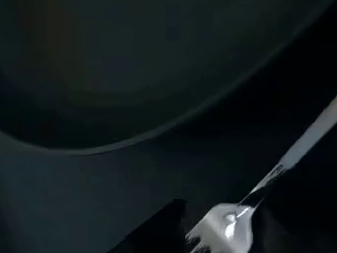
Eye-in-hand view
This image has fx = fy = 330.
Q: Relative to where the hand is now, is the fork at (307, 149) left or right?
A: Right
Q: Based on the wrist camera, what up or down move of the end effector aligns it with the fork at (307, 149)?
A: Up 0.9 in
